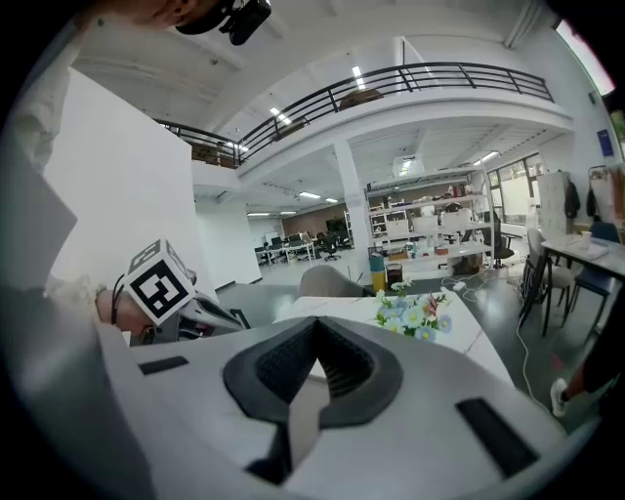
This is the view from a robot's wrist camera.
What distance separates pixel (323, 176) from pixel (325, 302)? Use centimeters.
420
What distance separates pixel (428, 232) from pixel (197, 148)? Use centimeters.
472
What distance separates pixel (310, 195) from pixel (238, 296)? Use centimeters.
368
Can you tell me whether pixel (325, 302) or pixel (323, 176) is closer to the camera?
pixel (325, 302)
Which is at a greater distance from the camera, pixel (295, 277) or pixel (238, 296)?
pixel (295, 277)
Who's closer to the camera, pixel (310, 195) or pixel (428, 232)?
pixel (428, 232)
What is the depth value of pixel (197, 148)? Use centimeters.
237
